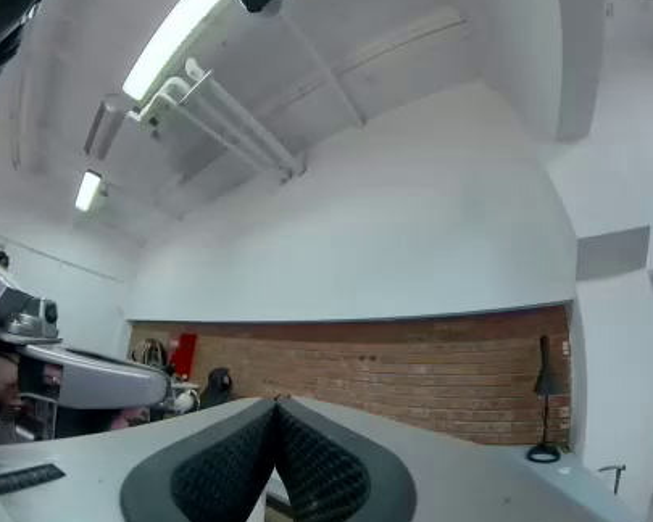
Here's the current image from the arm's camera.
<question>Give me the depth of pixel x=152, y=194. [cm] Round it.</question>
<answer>That's 293 centimeters.</answer>
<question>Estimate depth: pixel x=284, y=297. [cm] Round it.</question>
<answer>Close to 178 centimeters.</answer>
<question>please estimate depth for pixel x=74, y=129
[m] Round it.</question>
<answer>Somewhere near 1.66 meters.</answer>
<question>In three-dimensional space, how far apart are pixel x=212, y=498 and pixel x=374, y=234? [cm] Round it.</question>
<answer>It comes to 158 centimeters.</answer>
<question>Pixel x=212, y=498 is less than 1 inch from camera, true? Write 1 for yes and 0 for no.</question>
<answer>0</answer>
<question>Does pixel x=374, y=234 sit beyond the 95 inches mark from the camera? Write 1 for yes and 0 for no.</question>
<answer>0</answer>
